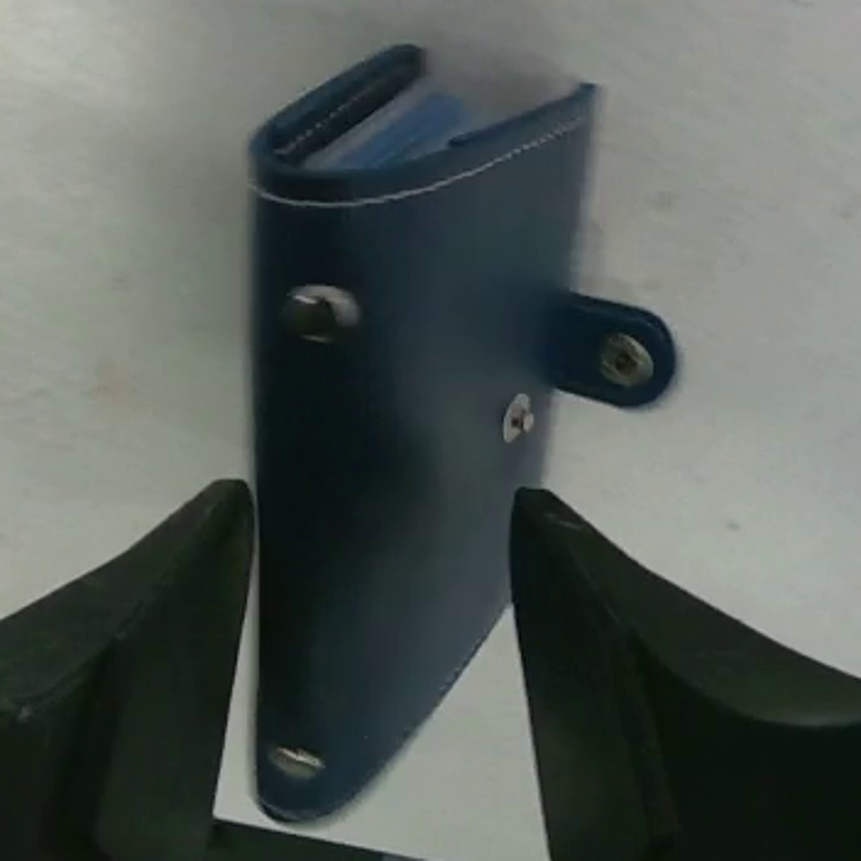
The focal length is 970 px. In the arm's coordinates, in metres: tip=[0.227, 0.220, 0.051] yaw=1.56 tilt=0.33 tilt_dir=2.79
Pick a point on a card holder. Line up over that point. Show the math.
Card holder: pixel (407, 434)
Going straight down, the gripper lands at: (379, 502)
Offset right in the picture ~ 0.004 m
Offset up in the picture ~ 0.014 m
Picture right, in the arm's axes = (cos(yaw), sin(yaw)) = (cos(1.56), sin(1.56)) = (0.011, 1.000)
Picture up, in the arm's axes = (-sin(yaw), cos(yaw)) = (-1.000, 0.011)
Move = offset right * picture right + offset up * picture up = 0.004 * (0.011, 1.000) + 0.014 * (-1.000, 0.011) = (-0.014, 0.004) m
Target = tip + move = (0.227, 0.220) + (-0.014, 0.004) = (0.213, 0.224) m
Distance to move = sqrt((-0.014)**2 + 0.004**2) = 0.015 m
Lined up before moving (within 0.02 m)? 0.015 < 0.02, so yes
